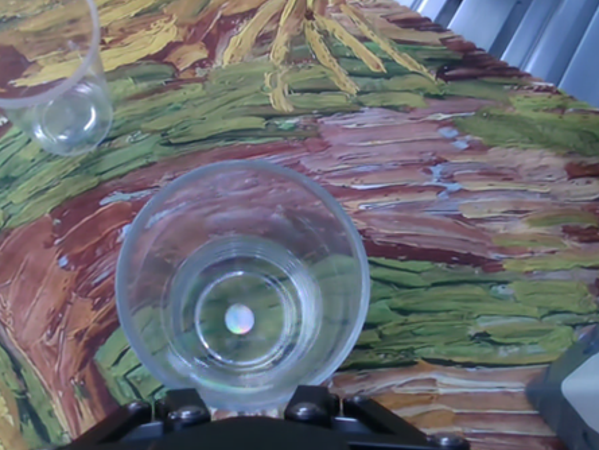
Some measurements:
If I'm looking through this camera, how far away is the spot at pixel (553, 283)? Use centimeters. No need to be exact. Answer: 36 centimeters.
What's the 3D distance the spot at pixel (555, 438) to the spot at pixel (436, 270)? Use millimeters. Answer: 107 millimeters.
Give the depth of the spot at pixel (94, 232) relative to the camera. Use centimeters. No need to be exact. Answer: 34 centimeters.
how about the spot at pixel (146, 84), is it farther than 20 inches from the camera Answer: No.
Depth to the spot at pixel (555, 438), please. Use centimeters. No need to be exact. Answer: 34 centimeters.
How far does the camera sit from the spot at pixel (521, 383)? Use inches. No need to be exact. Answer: 14 inches.
